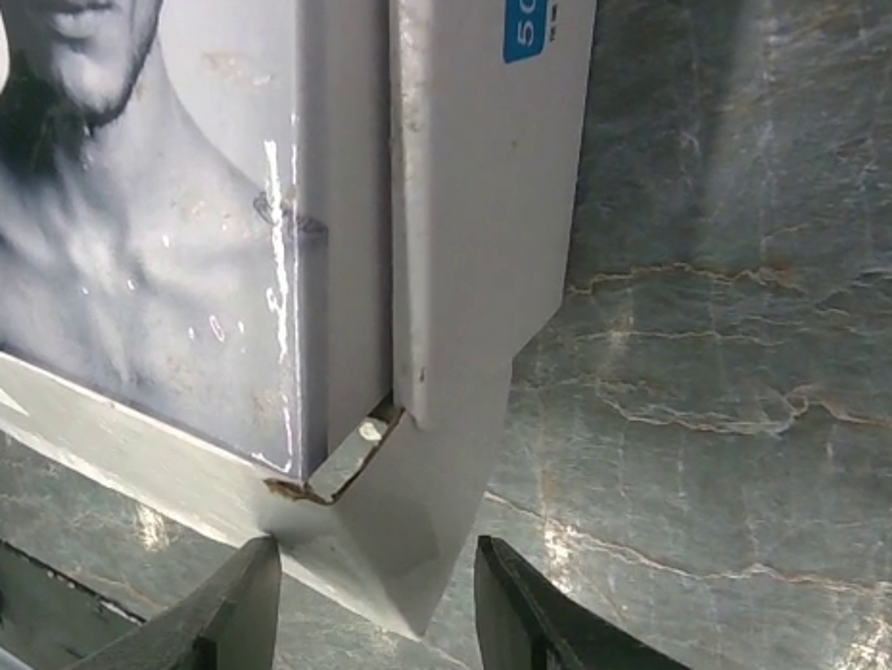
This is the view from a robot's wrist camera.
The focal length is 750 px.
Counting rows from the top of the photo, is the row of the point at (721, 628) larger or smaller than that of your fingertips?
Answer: larger
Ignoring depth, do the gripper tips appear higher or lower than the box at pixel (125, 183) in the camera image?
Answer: lower
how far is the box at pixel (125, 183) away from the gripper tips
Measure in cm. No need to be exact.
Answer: roughly 8 cm
